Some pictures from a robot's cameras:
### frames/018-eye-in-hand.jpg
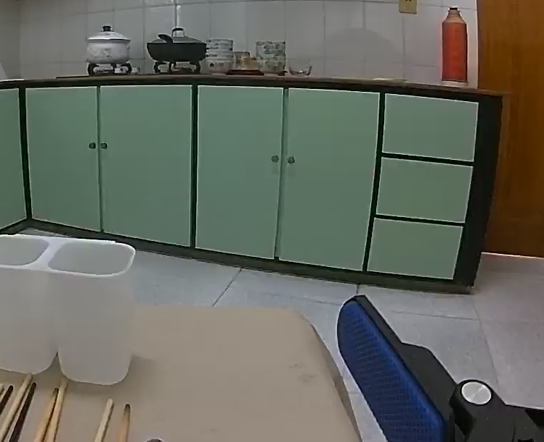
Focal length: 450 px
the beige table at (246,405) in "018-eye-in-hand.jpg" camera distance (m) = 0.38
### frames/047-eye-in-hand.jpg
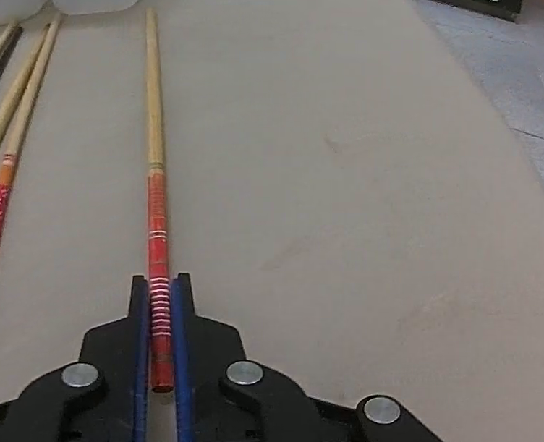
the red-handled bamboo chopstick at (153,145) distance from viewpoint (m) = 0.17
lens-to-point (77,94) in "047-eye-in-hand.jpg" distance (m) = 0.20
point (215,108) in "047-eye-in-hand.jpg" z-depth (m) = 0.19
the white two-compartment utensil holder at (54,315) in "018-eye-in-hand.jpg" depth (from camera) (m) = 0.34
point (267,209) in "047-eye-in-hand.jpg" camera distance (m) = 0.16
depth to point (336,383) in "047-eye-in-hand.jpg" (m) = 0.12
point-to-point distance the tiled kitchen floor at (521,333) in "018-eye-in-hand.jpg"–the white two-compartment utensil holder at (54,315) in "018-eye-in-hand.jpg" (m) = 1.58
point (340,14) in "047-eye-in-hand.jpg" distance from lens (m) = 0.26
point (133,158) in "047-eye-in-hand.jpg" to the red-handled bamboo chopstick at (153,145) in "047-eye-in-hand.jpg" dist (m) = 0.01
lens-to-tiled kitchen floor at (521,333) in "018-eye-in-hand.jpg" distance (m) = 1.41
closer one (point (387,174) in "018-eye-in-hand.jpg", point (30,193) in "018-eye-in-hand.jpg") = point (387,174) in "018-eye-in-hand.jpg"
